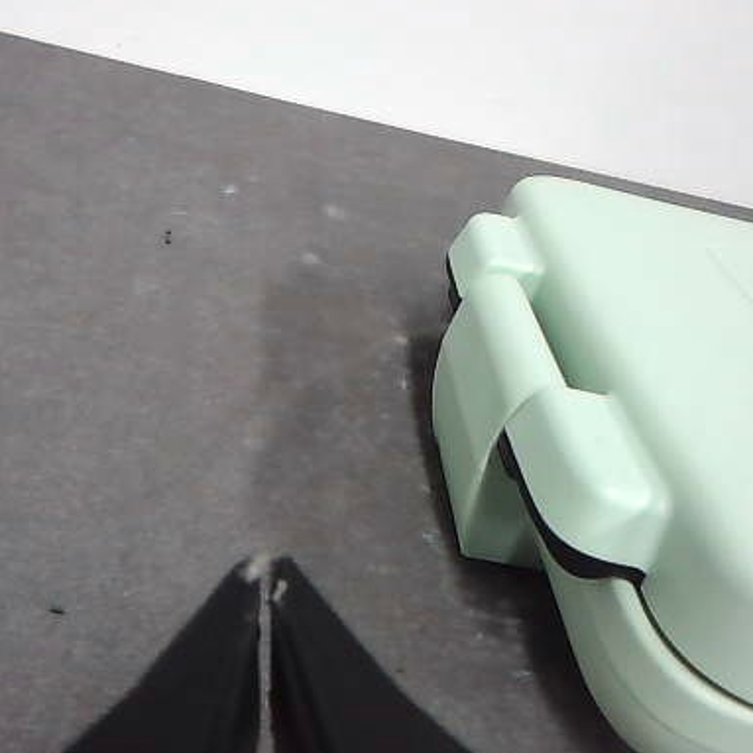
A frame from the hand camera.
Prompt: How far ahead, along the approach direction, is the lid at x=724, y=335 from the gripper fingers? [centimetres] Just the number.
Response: 17.1

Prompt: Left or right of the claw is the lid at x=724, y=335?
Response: right

